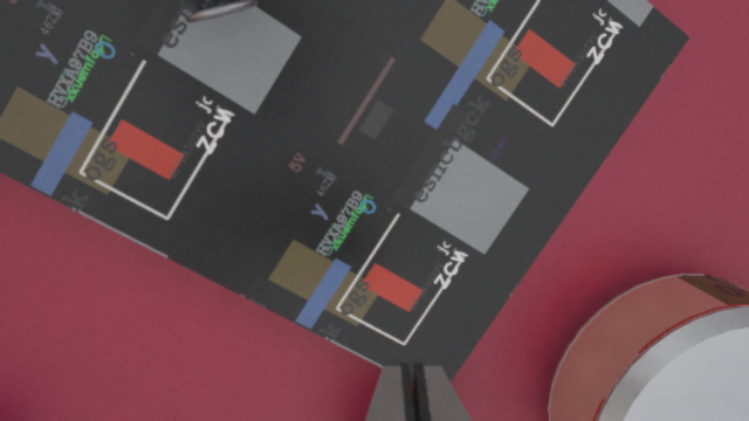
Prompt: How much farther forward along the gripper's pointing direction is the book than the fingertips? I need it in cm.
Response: Around 4.7 cm.

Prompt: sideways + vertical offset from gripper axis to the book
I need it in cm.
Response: 1.8 cm left; 3.9 cm up.

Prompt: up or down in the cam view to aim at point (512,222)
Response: Up.

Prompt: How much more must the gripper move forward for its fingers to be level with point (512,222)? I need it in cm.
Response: Around 5.1 cm.

